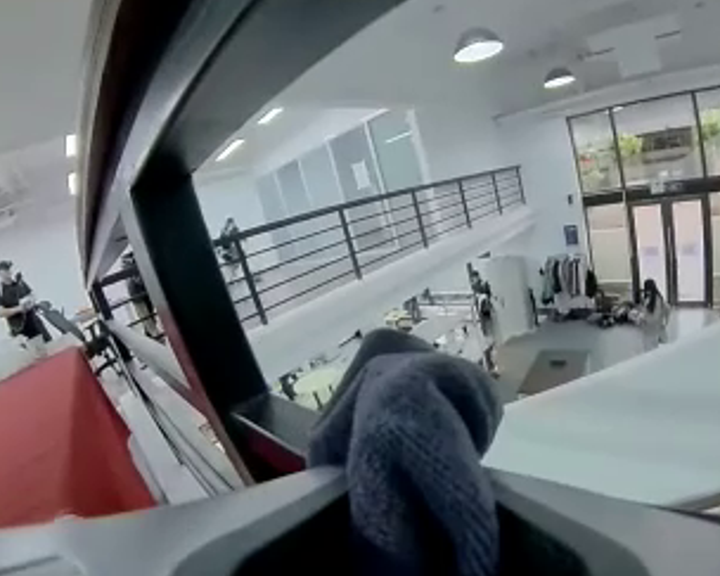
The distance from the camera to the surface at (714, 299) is 5.06 m.
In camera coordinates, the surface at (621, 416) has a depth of 1.44 m.
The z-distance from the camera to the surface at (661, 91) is 4.57 m.
